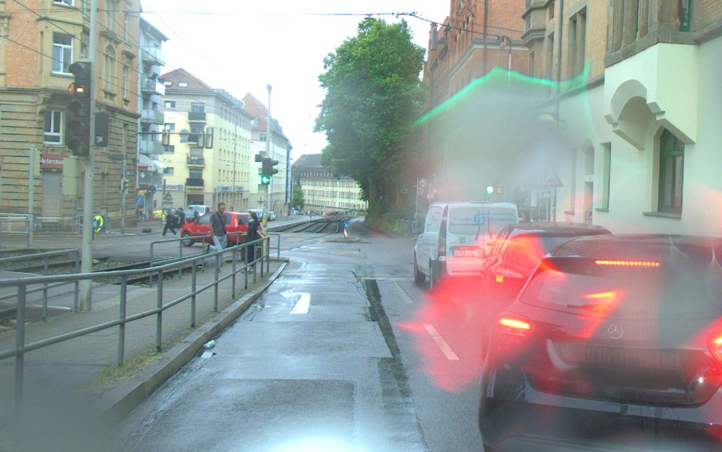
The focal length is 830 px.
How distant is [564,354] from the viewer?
14.6 feet

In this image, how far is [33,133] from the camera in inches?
1851

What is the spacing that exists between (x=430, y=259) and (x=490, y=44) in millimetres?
37660

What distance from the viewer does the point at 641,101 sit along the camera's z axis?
59.6 ft

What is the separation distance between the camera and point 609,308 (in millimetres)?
4401

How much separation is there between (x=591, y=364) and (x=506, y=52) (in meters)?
50.2

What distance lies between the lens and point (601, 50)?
22857 millimetres

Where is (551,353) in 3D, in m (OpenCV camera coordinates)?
(1.05, 0.67, 4.51)

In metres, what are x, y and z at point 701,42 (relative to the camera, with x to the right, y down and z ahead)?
(6.66, -3.43, 15.77)

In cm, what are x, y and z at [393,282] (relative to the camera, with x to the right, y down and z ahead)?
(78, 127, 1958)

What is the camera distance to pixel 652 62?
16.3m

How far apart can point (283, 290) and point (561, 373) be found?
13.5 meters

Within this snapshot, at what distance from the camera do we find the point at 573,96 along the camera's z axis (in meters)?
25.6

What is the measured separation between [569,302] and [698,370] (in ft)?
2.43

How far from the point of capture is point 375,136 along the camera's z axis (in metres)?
75.4

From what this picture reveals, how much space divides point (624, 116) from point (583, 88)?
567 cm

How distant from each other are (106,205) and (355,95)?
29.8m

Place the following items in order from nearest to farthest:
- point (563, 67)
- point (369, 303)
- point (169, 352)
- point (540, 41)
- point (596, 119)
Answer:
1. point (169, 352)
2. point (369, 303)
3. point (596, 119)
4. point (563, 67)
5. point (540, 41)

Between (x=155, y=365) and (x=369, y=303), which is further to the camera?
(x=369, y=303)

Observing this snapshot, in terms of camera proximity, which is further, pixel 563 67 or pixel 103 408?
pixel 563 67

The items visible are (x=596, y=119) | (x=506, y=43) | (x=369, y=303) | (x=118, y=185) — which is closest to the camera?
(x=369, y=303)

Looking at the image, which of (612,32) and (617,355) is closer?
(617,355)

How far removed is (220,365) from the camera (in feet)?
28.5
